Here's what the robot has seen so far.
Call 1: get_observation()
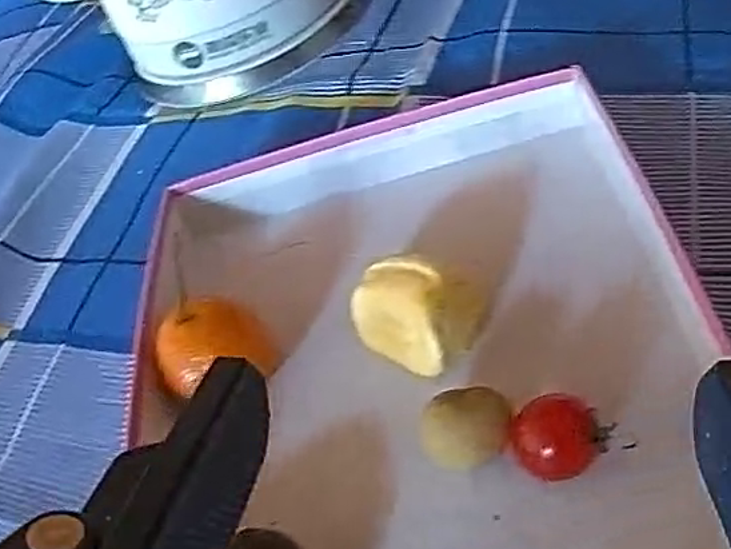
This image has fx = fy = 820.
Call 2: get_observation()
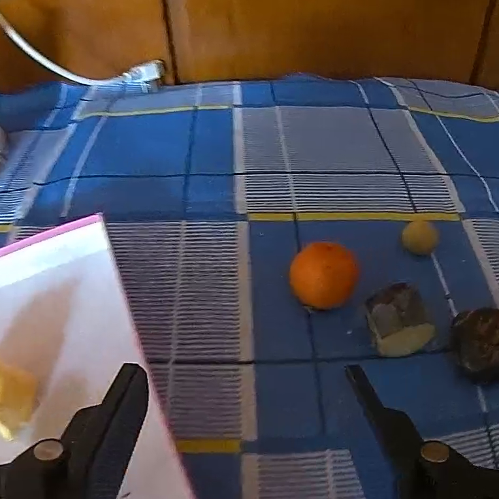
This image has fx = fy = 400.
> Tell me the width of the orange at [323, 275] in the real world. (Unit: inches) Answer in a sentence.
I'd estimate 1.6 inches.
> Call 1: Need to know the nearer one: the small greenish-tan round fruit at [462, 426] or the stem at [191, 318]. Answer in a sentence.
The small greenish-tan round fruit is closer.
